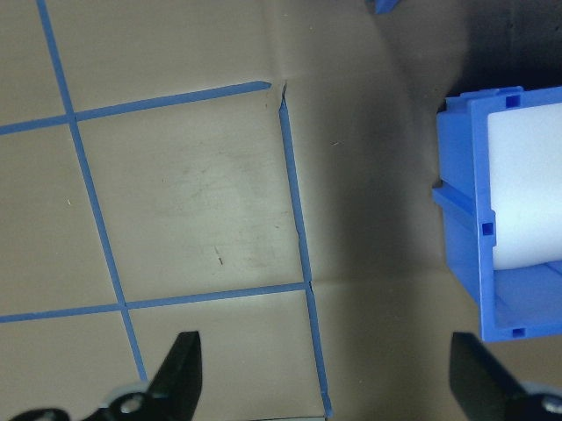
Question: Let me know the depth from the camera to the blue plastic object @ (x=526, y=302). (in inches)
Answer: Approximately 15.1 inches.

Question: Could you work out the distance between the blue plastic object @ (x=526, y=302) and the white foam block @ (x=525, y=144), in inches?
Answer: Approximately 6.4 inches.

